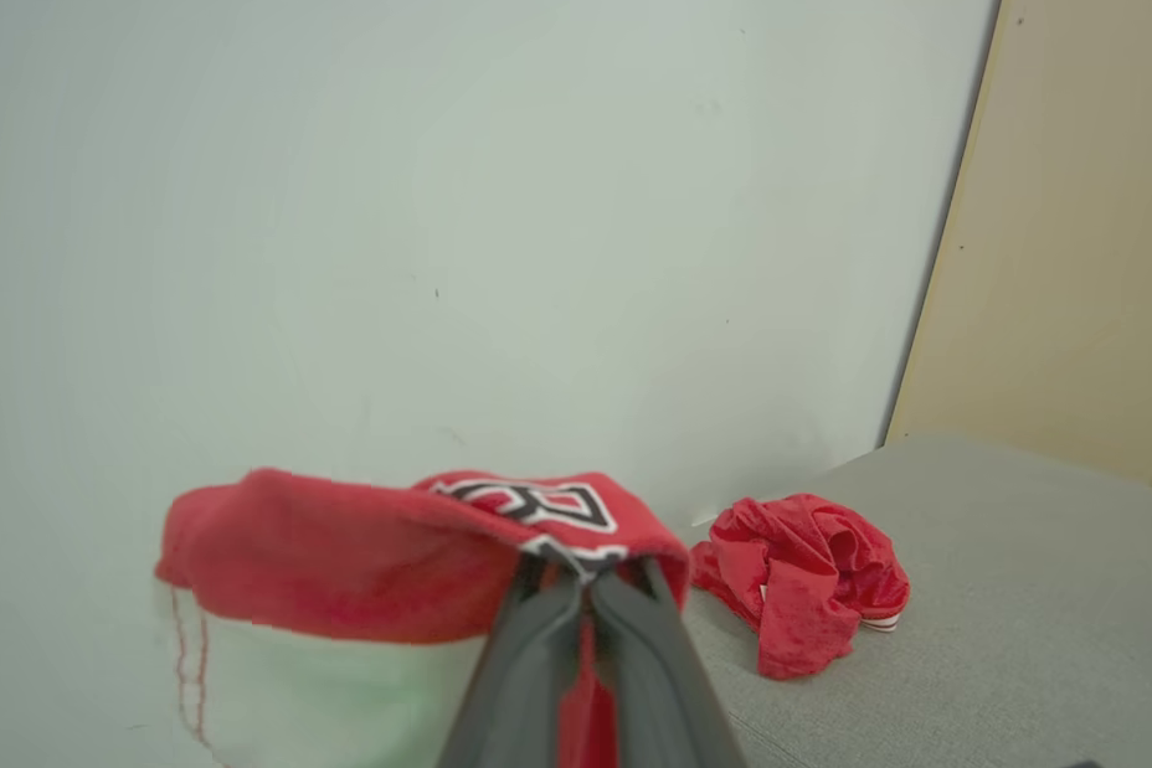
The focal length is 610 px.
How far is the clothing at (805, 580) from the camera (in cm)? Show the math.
Actual span ≈ 15.5 cm
Edges: (744, 499), (850, 641)
Span in pixels = √((850 − 744)² + (641 − 499)²) = 177 px
Depth = focal length × actual span / span in pixels = 610 × 15.5 / 177 = 53.4 cm
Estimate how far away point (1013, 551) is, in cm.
67.6
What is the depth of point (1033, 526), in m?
0.737
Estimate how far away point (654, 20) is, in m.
0.726
